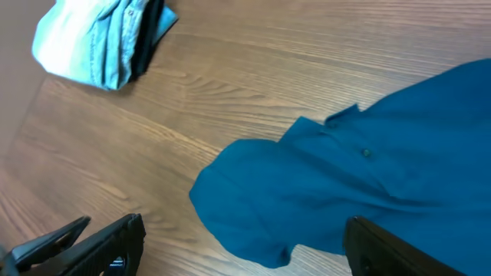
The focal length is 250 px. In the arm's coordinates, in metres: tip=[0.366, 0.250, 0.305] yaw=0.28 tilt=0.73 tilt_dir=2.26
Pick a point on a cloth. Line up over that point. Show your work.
Cloth: at (387, 165)
Where the gripper would land: (309, 205)
Gap right in the picture ≈ 0.099 m
Gap up in the picture ≈ 0.051 m
Picture right, in the arm's axes = (cos(yaw), sin(yaw)) = (cos(0.28), sin(0.28)) = (0.961, 0.276)
Picture up, in the arm's axes = (-sin(yaw), cos(yaw)) = (-0.276, 0.961)
Move = gap right × picture right + gap up × picture up = 0.099 × (0.961, 0.276) + 0.051 × (-0.276, 0.961) = (0.081, 0.076) m
Goal = tip + move = (0.366, 0.250) + (0.081, 0.076) = (0.447, 0.326) m
Distance to move = √(0.081² + 0.076²) = 0.111 m
Lined up to begin with (within 0.02 m)? 0.111 ≥ 0.02, so no
